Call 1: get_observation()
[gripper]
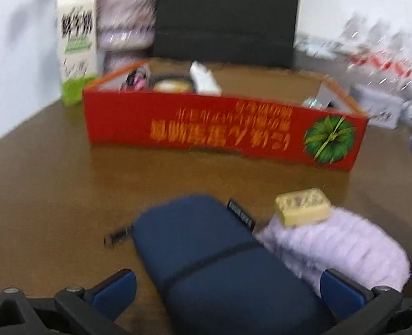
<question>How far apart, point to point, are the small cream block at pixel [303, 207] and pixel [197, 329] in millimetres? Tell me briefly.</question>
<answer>I get 95 millimeters.</answer>
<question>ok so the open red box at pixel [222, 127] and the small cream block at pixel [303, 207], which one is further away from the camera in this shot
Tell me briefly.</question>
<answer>Farther: the open red box</answer>
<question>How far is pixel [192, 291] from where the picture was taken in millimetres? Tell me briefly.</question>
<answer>Its depth is about 130 millimeters.</answer>
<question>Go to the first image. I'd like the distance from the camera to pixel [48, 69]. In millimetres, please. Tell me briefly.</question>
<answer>Pixel [48, 69] sits about 639 millimeters away.</answer>
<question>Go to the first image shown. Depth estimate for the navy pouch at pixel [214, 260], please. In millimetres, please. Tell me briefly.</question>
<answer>Somewhere near 145 millimeters.</answer>
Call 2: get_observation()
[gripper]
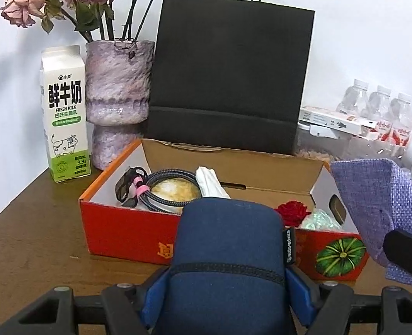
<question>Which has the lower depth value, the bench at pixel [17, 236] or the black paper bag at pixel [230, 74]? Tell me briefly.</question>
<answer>Closer: the bench</answer>
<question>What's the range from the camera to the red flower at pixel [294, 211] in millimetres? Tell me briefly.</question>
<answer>Somewhere near 374 millimeters.</answer>
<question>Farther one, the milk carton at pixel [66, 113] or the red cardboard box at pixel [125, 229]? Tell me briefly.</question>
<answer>The milk carton is farther.</answer>
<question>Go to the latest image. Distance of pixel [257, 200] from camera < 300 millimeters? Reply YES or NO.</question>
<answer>NO</answer>
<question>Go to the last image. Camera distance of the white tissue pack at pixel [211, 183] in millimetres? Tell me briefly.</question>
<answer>About 347 millimeters.</answer>
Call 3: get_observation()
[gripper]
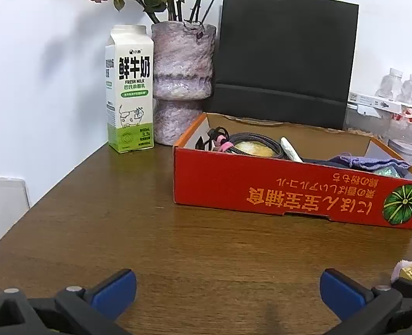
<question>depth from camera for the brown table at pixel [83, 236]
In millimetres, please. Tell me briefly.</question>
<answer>Maybe 275 millimeters.</answer>
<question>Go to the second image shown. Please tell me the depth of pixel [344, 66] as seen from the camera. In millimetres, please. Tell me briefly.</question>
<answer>Maybe 541 millimeters.</answer>
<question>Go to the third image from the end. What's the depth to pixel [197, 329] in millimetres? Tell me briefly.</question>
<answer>Close to 120 millimeters.</answer>
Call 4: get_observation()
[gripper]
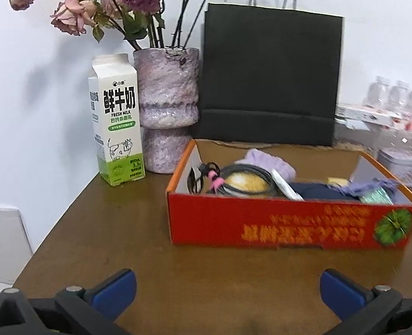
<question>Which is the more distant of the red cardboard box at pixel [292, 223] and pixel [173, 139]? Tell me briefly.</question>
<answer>It would be pixel [173, 139].</answer>
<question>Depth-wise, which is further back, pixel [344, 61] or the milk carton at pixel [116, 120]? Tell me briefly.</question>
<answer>Farther: pixel [344, 61]</answer>
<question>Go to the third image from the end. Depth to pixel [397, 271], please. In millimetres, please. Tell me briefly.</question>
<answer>Pixel [397, 271] sits about 129 millimeters away.</answer>
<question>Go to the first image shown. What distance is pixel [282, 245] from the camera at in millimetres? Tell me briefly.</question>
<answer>Its depth is about 168 millimeters.</answer>
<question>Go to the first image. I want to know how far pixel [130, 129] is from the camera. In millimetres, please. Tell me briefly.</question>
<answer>About 325 millimeters.</answer>
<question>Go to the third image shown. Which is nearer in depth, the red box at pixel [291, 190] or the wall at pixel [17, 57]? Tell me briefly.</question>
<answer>That would be the red box.</answer>
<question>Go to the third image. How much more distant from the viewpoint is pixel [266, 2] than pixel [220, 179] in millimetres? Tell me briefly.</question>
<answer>Around 137 millimeters deeper.</answer>
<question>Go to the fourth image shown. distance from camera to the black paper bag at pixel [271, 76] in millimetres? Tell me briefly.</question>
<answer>494 millimeters from the camera.</answer>
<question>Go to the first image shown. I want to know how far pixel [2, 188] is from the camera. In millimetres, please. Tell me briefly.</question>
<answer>Approximately 255 millimeters.</answer>
